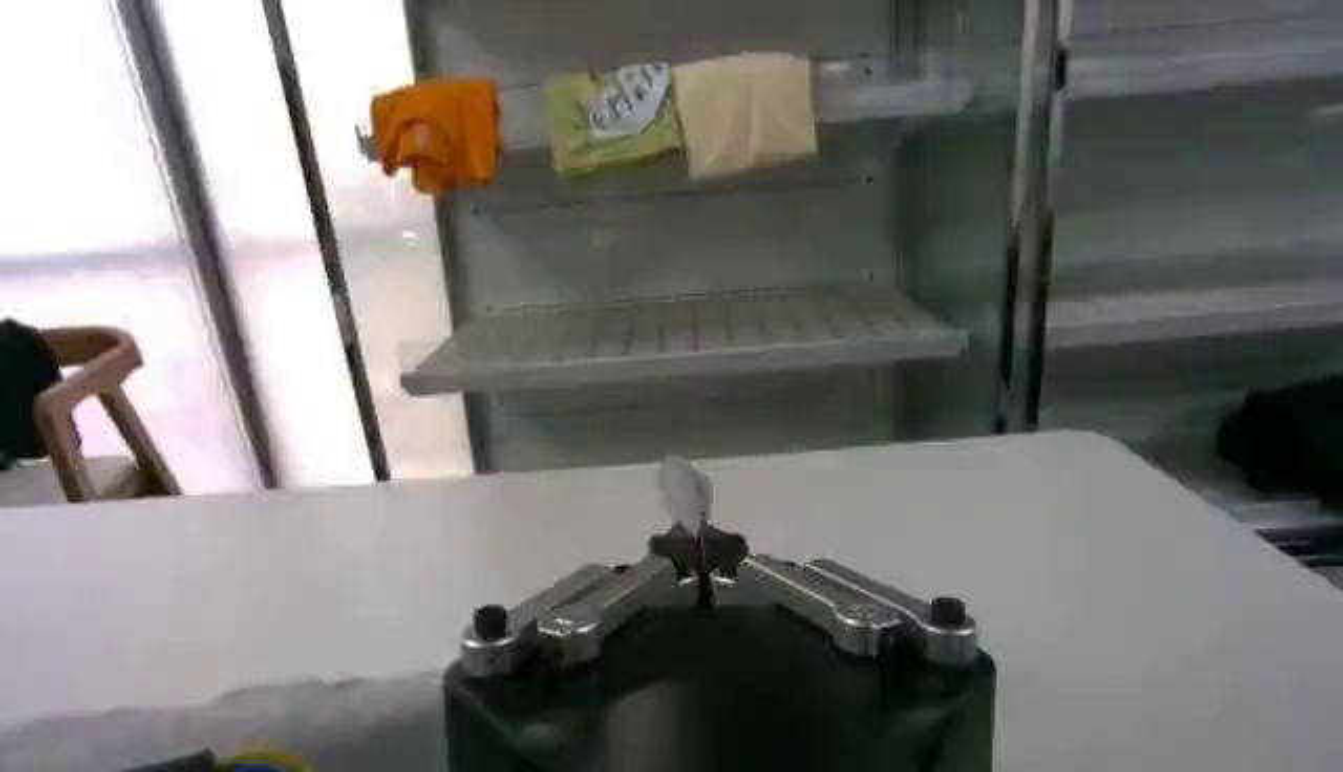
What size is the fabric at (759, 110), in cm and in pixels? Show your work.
Actual span ~ 18.4 cm
Edges: (682, 124), (810, 101)
Span in pixels = sqrt((810 - 682)**2 + (124 - 101)**2) = 130 px
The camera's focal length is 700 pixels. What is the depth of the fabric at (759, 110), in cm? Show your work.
Depth = focal length * actual span / span in pixels = 700 * 18.4 / 130 = 99.1 cm
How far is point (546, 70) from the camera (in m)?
1.340
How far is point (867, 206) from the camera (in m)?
1.380
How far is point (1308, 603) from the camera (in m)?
0.353
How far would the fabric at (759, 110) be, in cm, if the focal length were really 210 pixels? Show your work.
Depth = focal length * actual span / span in pixels = 210 * 18.4 / 130 = 29.7 cm
